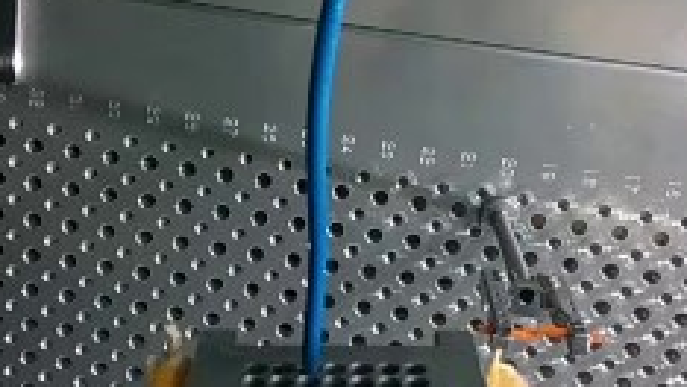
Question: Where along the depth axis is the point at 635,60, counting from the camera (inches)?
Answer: Looks like 17 in.

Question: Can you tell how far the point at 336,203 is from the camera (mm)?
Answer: 452 mm.

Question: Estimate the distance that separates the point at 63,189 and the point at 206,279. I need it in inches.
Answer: 3 in or so.

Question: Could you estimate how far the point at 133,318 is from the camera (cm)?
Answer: Close to 47 cm.

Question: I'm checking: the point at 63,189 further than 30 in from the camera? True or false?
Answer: false

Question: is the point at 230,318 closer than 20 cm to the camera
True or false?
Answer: false

